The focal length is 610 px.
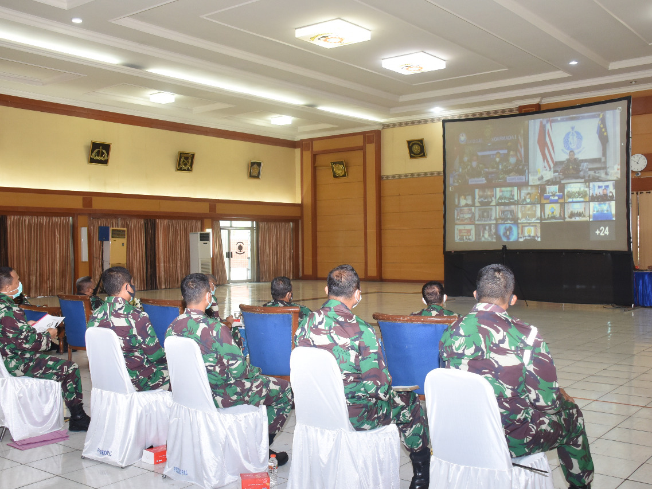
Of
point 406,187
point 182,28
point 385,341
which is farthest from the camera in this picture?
point 406,187

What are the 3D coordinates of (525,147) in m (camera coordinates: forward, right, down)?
(11.75, 3.85, -1.88)

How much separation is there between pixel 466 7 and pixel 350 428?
313 inches

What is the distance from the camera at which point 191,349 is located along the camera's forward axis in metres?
3.14

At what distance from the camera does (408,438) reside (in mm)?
3163

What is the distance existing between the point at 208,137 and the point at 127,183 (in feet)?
9.40

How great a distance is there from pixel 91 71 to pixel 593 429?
419 inches

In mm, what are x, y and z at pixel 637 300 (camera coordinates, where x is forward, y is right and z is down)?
(11137, 5688, 1015)

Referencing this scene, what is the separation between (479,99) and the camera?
14.7m

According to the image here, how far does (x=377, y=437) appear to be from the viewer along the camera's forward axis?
290cm

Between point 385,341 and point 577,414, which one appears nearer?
point 577,414

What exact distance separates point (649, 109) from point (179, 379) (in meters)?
13.1

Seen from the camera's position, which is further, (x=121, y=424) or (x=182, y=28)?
(x=182, y=28)

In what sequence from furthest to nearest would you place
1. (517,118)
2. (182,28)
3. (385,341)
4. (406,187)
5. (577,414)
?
(406,187), (517,118), (182,28), (385,341), (577,414)

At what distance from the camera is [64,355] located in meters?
7.07

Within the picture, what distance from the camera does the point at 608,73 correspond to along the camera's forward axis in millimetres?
12845

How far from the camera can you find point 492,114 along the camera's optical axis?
606 inches

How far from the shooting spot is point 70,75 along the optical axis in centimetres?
1179

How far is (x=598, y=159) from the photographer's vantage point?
1080 centimetres

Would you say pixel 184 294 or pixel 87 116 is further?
pixel 87 116

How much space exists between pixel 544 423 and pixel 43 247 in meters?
13.1

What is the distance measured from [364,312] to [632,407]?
246 inches

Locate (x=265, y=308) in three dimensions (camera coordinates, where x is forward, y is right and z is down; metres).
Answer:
(4.29, -0.43, 0.45)
